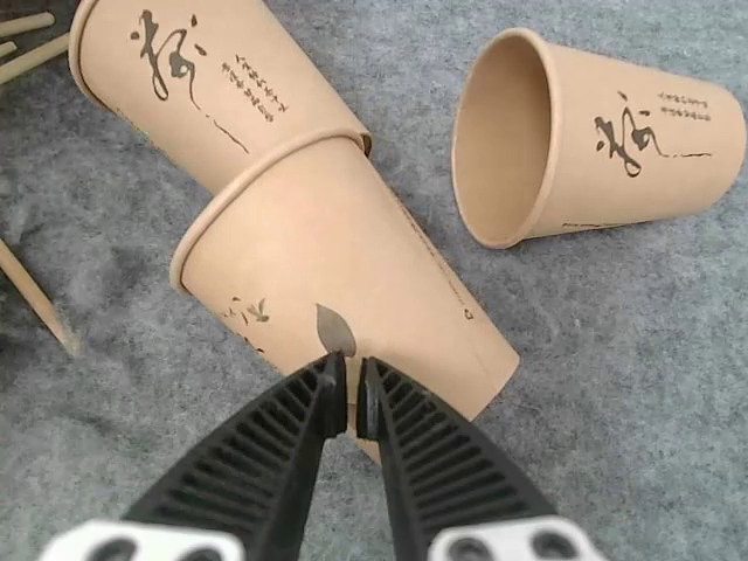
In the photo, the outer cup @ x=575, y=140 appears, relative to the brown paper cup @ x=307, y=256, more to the right.
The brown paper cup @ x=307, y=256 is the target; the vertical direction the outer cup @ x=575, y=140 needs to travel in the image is down.
